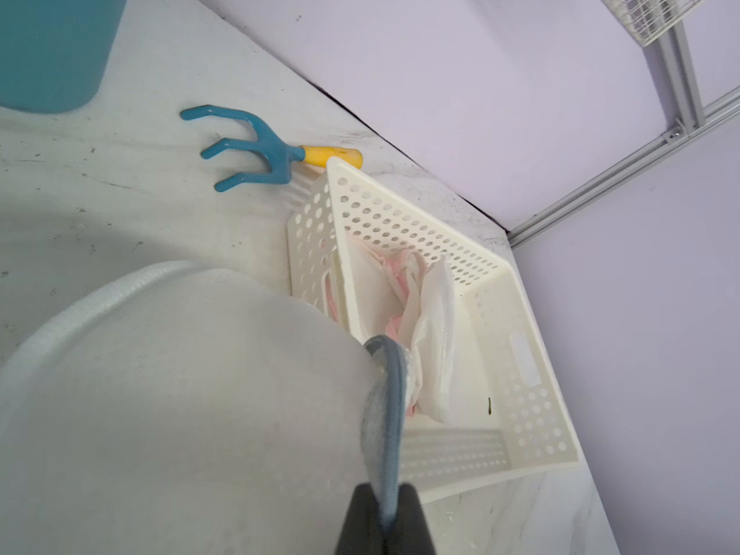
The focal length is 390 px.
point (606, 531) minus point (256, 28) depth: 112 mm
point (311, 292) vs point (574, 459) nearer camera: Point (311, 292)
est. distance point (606, 531) to point (461, 270): 457 mm
